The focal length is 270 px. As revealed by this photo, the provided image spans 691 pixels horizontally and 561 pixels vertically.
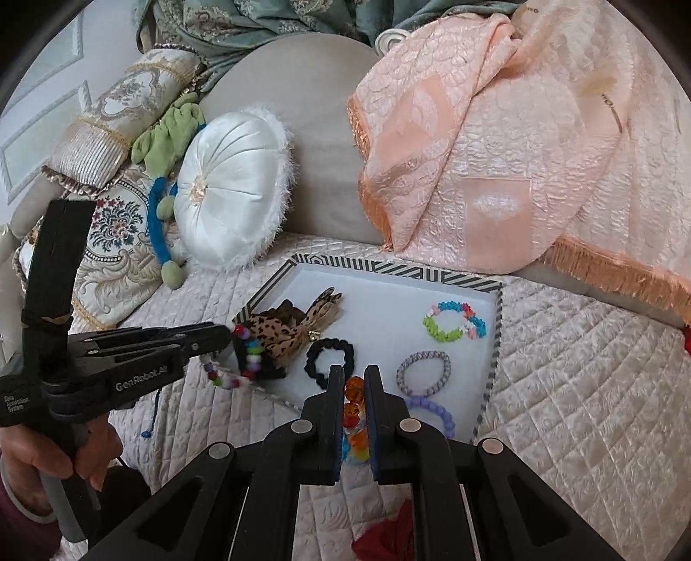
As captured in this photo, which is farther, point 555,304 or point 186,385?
point 186,385

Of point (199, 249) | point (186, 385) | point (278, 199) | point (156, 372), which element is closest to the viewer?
point (156, 372)

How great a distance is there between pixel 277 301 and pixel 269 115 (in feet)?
1.302

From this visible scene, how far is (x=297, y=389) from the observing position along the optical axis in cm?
29.3

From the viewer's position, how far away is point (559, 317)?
27.4 cm

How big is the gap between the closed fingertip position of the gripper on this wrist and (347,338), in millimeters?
199

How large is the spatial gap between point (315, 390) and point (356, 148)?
397 mm

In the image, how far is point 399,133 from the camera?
0.316 meters

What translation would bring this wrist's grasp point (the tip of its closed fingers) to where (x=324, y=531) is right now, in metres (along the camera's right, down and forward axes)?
(-0.021, 0.161, 0.042)

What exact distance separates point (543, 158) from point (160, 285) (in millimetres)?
845

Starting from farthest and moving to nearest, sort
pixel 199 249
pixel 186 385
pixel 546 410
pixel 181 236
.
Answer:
1. pixel 181 236
2. pixel 199 249
3. pixel 186 385
4. pixel 546 410

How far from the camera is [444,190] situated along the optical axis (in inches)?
13.44

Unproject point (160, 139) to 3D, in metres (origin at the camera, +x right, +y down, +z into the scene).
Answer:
(-0.565, -0.505, 0.537)

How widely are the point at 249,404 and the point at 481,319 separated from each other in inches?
11.55

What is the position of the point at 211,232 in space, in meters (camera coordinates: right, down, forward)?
(-0.275, -0.149, 0.474)

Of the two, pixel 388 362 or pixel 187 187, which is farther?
pixel 187 187

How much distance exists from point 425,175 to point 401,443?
356mm

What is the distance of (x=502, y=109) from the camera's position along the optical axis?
0.788 ft

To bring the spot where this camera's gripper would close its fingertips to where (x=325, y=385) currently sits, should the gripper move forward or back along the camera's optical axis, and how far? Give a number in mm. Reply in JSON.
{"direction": "forward", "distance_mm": 148}

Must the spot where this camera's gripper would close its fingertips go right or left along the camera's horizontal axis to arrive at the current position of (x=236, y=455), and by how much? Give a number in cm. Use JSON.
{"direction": "left", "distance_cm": 3.3}

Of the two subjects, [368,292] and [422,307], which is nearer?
[422,307]

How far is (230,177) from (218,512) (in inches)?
20.52

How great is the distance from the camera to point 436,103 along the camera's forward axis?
0.272 m

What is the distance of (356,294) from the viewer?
0.383 m

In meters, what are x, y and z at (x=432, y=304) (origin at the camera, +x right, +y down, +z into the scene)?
(0.111, -0.003, 0.336)

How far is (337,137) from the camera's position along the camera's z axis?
41.7 cm

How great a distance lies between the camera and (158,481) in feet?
0.706
